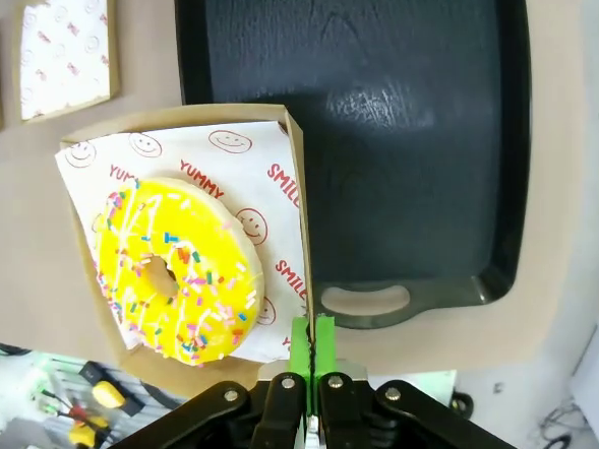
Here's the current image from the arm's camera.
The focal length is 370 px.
farther target (the surface at (x=547, y=200), the surface at (x=316, y=365)): the surface at (x=547, y=200)
the surface at (x=175, y=222) z distance from camera: 14 cm
sensor-to-surface at (x=284, y=4) distance: 27 cm
measured depth of the surface at (x=546, y=50): 26 cm
the surface at (x=546, y=50) ↔ the surface at (x=103, y=51) distance: 42 cm
